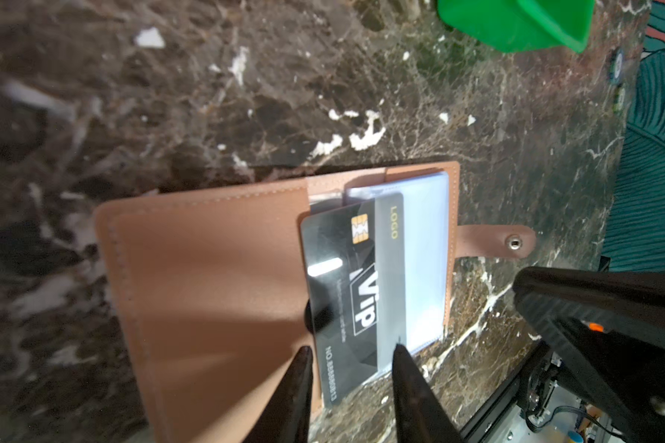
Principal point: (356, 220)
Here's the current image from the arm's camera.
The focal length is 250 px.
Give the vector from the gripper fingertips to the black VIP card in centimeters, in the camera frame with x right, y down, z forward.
(0.5, -0.7, 2.1)
